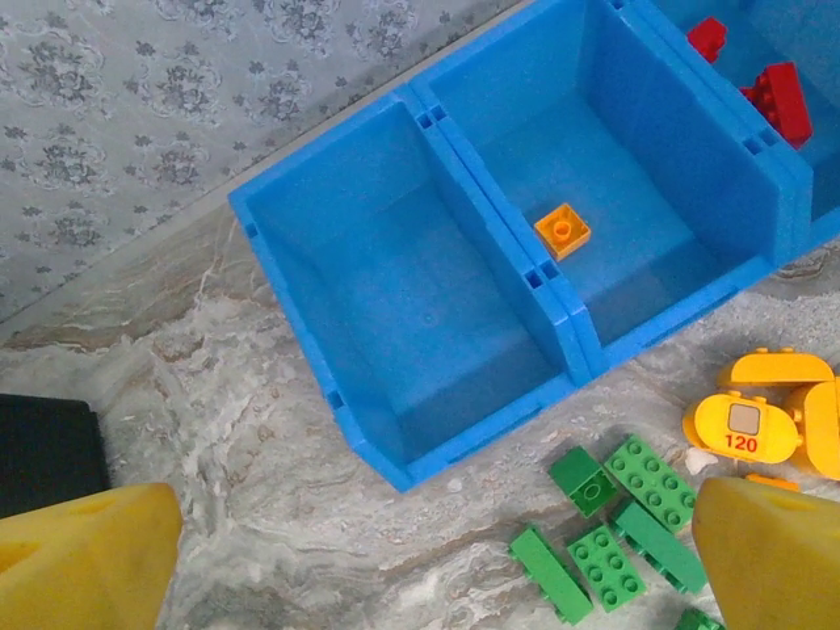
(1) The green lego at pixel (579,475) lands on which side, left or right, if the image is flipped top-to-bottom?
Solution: Right
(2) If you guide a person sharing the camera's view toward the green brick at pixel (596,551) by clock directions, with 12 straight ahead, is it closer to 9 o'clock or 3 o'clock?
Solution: 3 o'clock
